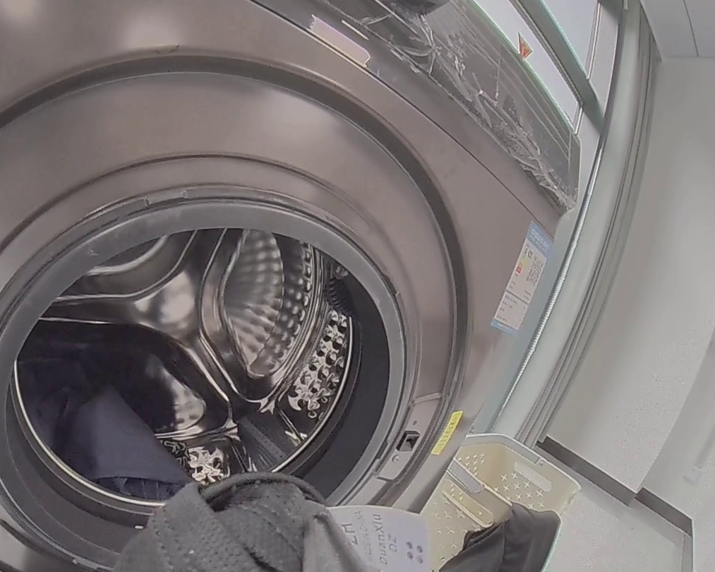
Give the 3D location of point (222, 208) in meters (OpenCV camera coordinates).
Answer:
(-0.070, -0.042, 0.184)

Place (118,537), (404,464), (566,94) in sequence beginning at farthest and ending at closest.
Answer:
(566,94)
(404,464)
(118,537)

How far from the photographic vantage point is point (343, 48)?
19.3cm

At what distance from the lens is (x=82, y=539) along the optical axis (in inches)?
7.17

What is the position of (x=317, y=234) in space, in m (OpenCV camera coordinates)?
(-0.024, -0.032, 0.221)

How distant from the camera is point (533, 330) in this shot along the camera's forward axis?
6.413 ft

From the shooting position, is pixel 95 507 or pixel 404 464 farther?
pixel 404 464

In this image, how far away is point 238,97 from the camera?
17.8 cm

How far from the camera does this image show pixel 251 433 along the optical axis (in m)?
0.515

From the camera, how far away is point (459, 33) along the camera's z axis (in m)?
0.237

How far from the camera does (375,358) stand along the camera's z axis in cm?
31.0

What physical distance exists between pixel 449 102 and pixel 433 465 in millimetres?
347

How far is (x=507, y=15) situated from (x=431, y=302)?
169.2cm

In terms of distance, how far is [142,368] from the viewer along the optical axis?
0.458 metres

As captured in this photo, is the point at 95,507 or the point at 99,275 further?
the point at 99,275

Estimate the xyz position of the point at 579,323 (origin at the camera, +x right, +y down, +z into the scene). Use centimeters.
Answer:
(124.5, 19.2, 194.0)

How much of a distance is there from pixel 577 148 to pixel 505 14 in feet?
4.786

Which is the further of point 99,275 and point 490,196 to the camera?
point 99,275

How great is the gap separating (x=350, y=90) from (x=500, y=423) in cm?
214.1

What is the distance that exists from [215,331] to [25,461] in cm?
32.6

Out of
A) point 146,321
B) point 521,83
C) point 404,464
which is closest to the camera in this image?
point 521,83

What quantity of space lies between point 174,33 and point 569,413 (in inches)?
102.64

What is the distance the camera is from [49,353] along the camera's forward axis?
371 mm
